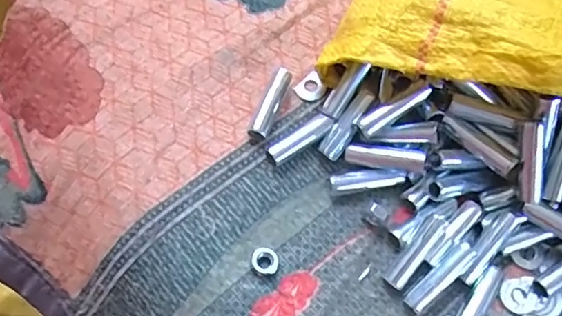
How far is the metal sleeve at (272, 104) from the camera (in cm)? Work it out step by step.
Endpoints: (286, 69), (253, 140)
Real size ≈ 4.4 cm
Apparent size = √((286 - 253)² + (140 - 69)²) = 78 px
Focal length ≈ 530 px
Distance = focal length × real size / apparent size = 530 × 4.4 / 78 = 29.9 cm
